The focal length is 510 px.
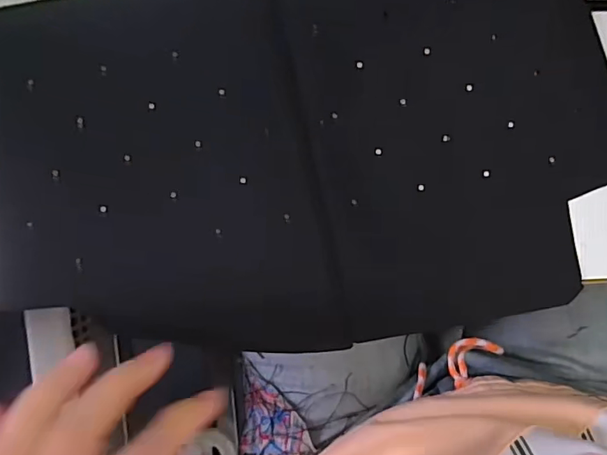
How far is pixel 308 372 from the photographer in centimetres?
36.1

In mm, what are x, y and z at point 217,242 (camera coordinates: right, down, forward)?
(-34, 7, 229)

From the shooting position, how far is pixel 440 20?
0.220 m

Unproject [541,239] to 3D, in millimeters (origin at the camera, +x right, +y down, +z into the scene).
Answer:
(108, 5, 213)

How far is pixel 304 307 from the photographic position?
8.91 inches

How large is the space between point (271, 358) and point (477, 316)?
18.9cm

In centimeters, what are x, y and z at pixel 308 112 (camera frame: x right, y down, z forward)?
(0.4, -4.8, 22.4)

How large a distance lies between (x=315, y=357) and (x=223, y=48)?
21.6 centimetres

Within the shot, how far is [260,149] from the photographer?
0.747 ft

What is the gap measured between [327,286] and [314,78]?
0.090 m

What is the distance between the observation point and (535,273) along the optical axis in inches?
8.45

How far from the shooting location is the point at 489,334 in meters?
0.402

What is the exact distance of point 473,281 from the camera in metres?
0.220

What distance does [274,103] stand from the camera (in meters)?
0.226

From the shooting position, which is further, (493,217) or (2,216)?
(2,216)

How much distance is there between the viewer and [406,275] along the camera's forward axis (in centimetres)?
22.3

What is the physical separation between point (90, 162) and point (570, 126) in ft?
0.684

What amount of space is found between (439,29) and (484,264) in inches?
4.14

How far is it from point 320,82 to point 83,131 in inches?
3.98

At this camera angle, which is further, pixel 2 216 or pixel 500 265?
pixel 2 216
